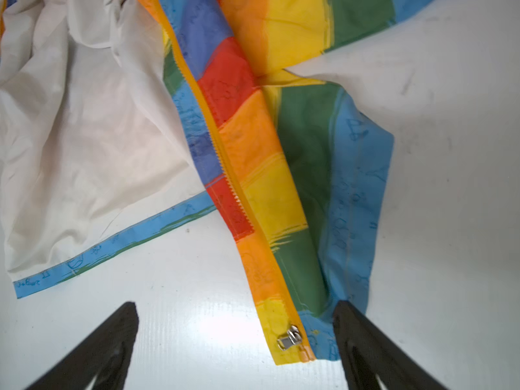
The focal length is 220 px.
<question>Are my fingertips within 300mm of the orange zipper at (220, 149)?</question>
<answer>yep</answer>
